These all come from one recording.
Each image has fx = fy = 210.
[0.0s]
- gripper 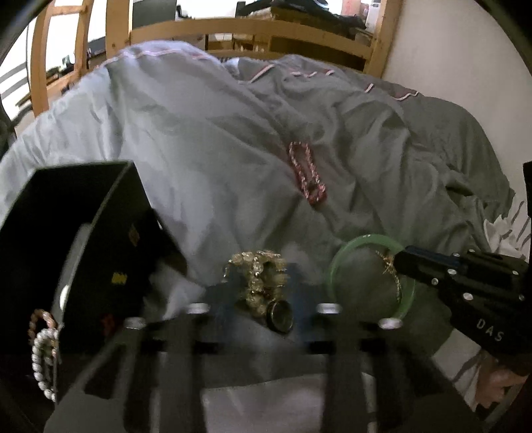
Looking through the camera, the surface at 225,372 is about 83 mm away.
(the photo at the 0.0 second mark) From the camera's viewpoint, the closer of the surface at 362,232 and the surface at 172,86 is the surface at 362,232.
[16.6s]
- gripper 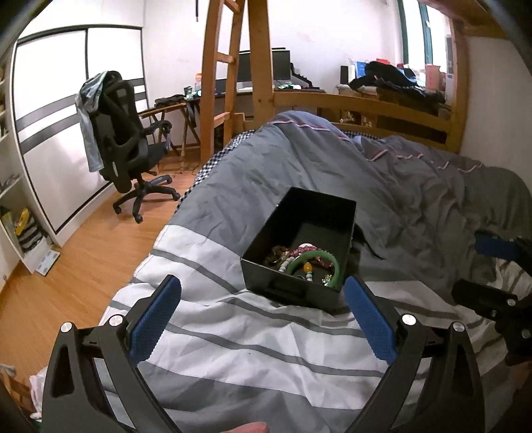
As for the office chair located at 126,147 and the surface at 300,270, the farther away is the office chair located at 126,147.
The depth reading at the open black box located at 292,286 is 217 mm.
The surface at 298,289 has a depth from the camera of 215 mm.
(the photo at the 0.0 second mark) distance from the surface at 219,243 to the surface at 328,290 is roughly 81 mm
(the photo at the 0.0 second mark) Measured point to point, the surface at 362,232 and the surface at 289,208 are 69 mm apart.
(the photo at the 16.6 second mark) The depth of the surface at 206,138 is 682 mm.
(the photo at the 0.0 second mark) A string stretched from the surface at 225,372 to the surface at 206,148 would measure 166 mm.
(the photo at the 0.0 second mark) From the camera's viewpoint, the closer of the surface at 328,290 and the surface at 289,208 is the surface at 328,290.
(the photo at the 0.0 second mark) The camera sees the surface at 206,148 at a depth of 165 mm.
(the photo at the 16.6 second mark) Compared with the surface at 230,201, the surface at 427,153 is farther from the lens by 225 mm.
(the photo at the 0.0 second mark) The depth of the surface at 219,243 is 131 mm.
